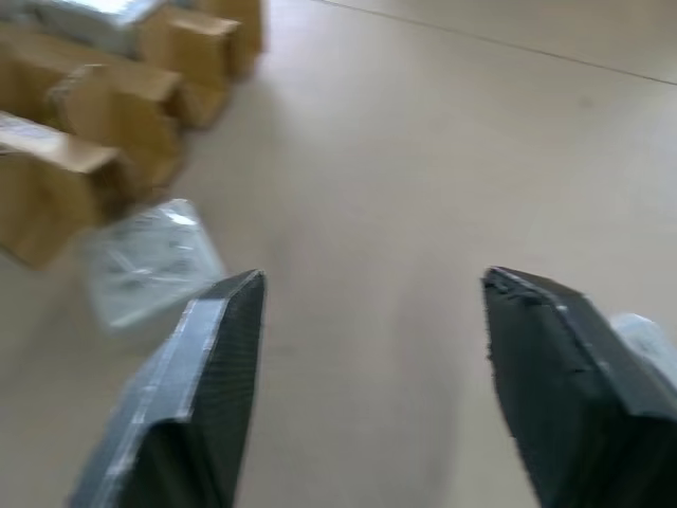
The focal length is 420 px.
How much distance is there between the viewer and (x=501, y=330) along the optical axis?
9.1 centimetres

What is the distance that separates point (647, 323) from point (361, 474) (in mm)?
106

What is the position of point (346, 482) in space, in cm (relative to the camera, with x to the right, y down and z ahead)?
(0.4, 6.5, 11.8)

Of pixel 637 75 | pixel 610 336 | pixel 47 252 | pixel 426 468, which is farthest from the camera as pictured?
pixel 637 75

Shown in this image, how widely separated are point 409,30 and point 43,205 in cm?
21.3

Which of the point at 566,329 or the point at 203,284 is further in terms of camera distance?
the point at 203,284

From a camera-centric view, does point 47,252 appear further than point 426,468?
Yes

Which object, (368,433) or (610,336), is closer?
(610,336)

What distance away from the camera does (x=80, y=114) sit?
0.467 feet

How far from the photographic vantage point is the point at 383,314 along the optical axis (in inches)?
5.81

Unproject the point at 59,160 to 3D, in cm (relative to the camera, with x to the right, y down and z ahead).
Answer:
(-9.0, -3.1, 13.6)

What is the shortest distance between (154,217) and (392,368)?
10.0cm

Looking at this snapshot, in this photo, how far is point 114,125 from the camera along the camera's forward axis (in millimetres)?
157

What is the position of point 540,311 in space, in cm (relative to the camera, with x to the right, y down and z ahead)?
(3.6, 1.0, 7.3)

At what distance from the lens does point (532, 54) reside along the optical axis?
24.1 cm

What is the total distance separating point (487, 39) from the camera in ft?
0.811

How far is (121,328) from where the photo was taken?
12.8 centimetres

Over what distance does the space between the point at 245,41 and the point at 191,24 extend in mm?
31

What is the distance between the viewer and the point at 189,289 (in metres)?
0.134

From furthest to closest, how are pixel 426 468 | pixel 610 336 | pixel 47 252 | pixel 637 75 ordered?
pixel 637 75 → pixel 47 252 → pixel 426 468 → pixel 610 336

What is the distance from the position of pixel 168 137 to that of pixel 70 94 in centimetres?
3.5

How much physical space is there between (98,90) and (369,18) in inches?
6.66

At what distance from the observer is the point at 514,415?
0.082 metres
